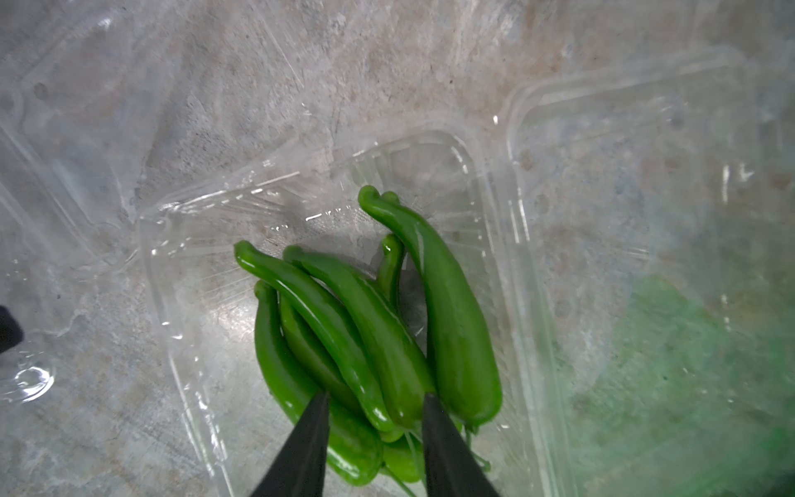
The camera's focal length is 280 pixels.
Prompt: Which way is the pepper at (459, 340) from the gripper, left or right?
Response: Right.

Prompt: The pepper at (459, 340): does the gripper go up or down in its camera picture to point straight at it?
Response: Up.

